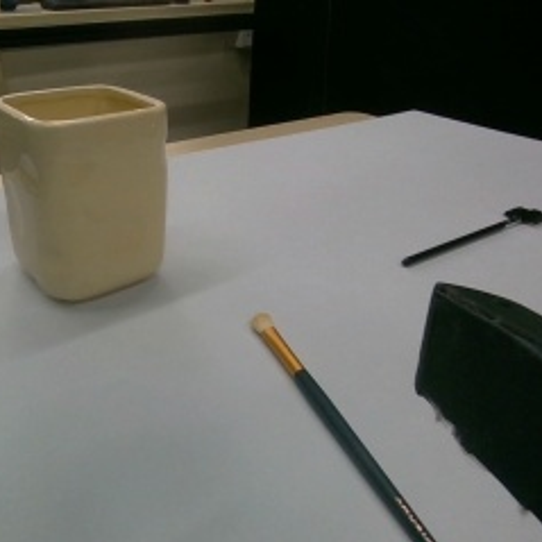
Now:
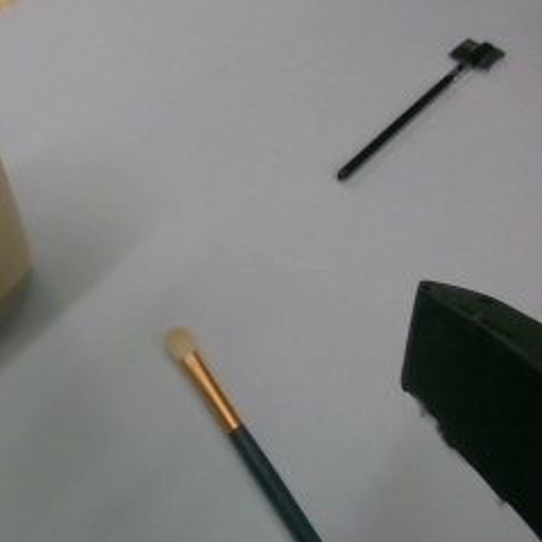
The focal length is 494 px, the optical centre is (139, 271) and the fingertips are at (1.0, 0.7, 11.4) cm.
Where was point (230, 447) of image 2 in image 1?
[293, 384]
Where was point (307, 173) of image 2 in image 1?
[377, 259]
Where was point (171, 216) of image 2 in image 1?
[268, 264]
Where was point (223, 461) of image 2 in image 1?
[287, 392]
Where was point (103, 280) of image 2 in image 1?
[210, 287]
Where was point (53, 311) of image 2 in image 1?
[169, 298]
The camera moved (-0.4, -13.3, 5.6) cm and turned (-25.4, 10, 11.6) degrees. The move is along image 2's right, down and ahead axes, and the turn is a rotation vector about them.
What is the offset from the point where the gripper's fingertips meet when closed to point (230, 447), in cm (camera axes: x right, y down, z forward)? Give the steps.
In image 1: (293, 384)
Lens distortion: small
With the camera's turn undone = (293, 384) rotated by (25.4, -10, -11.6) degrees = (199, 138)
Parallax in y = 138 − 447 = -309 px
Pixels from centre = 138 − 271 = -133 px
Depth = (focal length × move down − pixels from centre × move ahead) / parallax = (494 × (-13.3) − (-133) × 5.6) / (-309) = (-6570.2 − (-744.8)) / (-309) = -5825.4 / (-309) = 18.9 cm
Right of the camera = (x − centre x) × depth / focal length = (230 − 139) × 18.9 / 494 = 3.5 cm
Down from the camera = (y − centre y) × depth / focal length = (447 − 271) × 18.9 / 494 = 6.7 cm
From the fingertips = (right, down, depth) − fingertips = (3.5, 6.7, 18.9) − (1.0, 0.7, 11.4) = (2.5, 6.0, 7.5) cm
Between the fingers? no
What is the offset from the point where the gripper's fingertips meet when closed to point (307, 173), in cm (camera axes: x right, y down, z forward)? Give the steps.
In image 1: (377, 259)
Lens distortion: small
With the camera's turn undone = (377, 259) rotated by (25.4, -10, -11.6) degrees = (271, -13)
Parallax in y = -13 − 173 = -186 px
Pixels from centre = -13 − 271 = -284 px
Depth = (focal length × move down − pixels from centre × move ahead) / parallax = (494 × (-13.3) − (-284) × 5.6) / (-186) = (-6570.2 − (-1590.4)) / (-186) = -4979.8 / (-186) = 26.8 cm
Right of the camera = (x − centre x) × depth / focal length = (307 − 139) × 26.8 / 494 = 9.1 cm
Down from the camera = (y − centre y) × depth / focal length = (173 − 271) × 26.8 / 494 = -5.3 cm
From the fingertips = (right, down, depth) − fingertips = (9.1, -5.3, 26.8) − (1.0, 0.7, 11.4) = (8.1, -6.0, 15.4) cm
Between the fingers? no
